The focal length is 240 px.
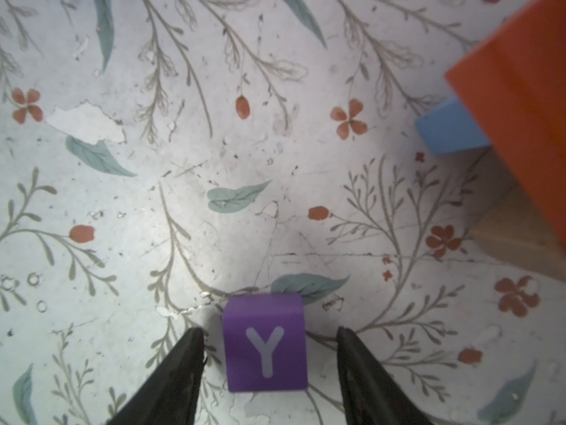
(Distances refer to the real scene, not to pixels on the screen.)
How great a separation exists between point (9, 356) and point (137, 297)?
6.7cm

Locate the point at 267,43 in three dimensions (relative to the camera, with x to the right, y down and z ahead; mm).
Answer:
(-6, -61, 90)

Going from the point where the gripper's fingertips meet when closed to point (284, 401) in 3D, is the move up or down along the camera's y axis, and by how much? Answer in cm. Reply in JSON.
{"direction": "down", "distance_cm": 2.9}

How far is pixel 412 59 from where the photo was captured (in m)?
0.091

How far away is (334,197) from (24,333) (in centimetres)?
14.9

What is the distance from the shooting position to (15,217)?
3.80 inches

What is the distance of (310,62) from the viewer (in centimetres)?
9.1

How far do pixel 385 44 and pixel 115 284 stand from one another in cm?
14.2

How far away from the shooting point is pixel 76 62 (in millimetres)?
90

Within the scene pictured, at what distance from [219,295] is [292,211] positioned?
0.046m

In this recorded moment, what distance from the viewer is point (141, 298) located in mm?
100

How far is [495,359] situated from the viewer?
10.3 centimetres

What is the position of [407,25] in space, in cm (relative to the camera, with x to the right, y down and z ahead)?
(4.7, -6.6, 9.0)

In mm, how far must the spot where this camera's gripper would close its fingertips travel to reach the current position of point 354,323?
37

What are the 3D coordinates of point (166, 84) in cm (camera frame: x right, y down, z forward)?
(-4.7, -4.8, 9.2)

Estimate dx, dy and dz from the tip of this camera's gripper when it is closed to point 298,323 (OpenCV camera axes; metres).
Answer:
(0.012, -0.011, -0.009)

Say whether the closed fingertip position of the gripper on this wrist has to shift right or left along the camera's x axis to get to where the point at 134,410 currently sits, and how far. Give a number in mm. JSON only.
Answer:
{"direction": "left", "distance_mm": 30}

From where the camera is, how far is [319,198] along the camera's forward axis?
3.78 inches

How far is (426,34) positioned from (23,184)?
0.173 meters

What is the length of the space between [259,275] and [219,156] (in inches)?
1.93

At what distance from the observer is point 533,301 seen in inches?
3.94

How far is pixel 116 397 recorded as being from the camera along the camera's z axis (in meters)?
0.105
